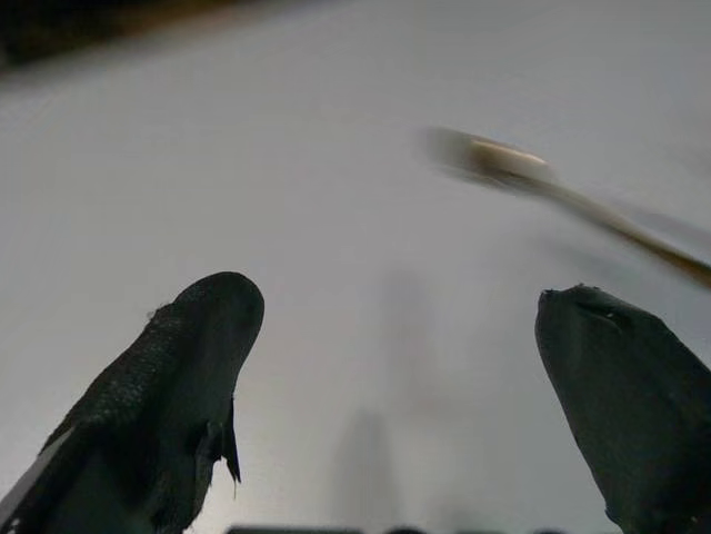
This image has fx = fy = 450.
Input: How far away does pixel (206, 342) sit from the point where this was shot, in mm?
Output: Roughly 73 millimetres from the viewpoint.
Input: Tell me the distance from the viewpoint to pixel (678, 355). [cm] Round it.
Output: About 7 centimetres from the camera.
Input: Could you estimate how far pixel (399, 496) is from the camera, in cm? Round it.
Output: About 16 centimetres from the camera.
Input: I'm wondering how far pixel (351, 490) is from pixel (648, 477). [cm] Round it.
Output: That's roughly 11 centimetres.
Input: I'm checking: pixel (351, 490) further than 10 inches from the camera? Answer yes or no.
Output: No
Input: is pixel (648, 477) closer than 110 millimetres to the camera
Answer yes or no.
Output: Yes
